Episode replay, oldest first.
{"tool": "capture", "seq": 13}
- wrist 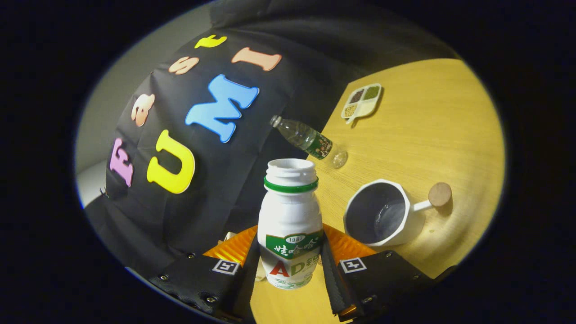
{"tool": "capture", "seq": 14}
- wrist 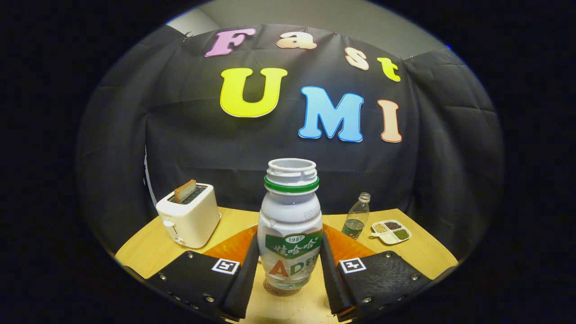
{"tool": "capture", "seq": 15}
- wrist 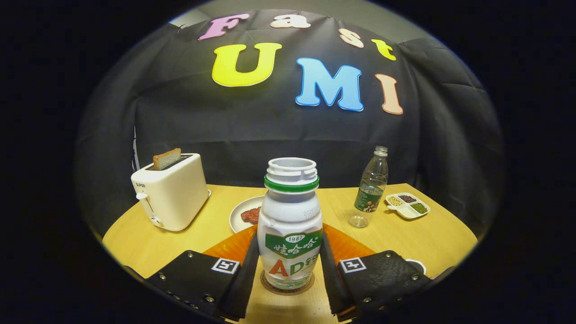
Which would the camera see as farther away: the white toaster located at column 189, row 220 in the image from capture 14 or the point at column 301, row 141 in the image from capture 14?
point at column 301, row 141 in the image from capture 14

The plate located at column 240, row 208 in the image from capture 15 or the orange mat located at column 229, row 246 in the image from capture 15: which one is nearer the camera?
orange mat

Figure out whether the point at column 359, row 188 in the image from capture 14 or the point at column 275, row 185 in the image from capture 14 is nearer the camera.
point at column 275, row 185 in the image from capture 14

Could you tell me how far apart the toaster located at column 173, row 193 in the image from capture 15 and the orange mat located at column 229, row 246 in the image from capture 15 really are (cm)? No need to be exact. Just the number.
26

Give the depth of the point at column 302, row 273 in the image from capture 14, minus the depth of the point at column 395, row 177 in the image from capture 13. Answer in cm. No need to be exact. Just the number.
-11

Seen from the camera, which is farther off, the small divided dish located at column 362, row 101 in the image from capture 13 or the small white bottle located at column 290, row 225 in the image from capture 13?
small divided dish

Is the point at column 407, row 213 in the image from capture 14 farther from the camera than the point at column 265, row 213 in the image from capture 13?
yes

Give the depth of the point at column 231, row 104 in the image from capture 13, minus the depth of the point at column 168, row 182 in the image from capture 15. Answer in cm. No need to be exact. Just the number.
39

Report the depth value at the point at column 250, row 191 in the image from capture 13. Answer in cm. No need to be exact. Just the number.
69

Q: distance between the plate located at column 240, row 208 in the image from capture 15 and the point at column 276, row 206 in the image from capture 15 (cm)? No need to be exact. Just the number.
31

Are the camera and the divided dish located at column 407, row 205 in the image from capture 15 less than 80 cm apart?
yes

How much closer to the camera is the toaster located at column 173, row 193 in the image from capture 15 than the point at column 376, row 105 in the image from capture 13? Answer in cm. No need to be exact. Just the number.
11

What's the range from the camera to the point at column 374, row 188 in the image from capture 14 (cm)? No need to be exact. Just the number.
76

